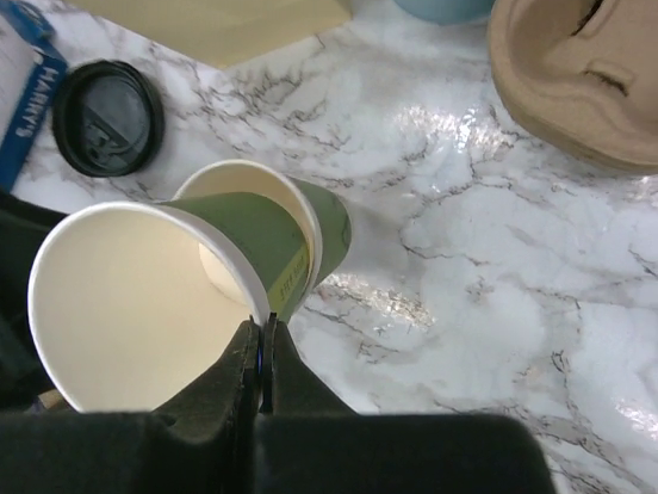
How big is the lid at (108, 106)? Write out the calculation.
Physical size ≈ 9.1 cm
Edge pixels: (108, 61), (108, 176)
Size in pixels = 176 − 61 = 115 px
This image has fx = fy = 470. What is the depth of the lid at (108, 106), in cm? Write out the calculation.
Depth = focal length × physical size ÷ size in pixels = 470 × 9.1 ÷ 115 = 37.2 cm
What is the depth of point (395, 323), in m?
0.321
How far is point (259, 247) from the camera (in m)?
0.161
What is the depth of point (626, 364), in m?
0.261
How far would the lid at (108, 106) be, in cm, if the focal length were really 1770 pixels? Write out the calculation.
Depth = focal length × physical size ÷ size in pixels = 1770 × 9.1 ÷ 115 = 140.1 cm
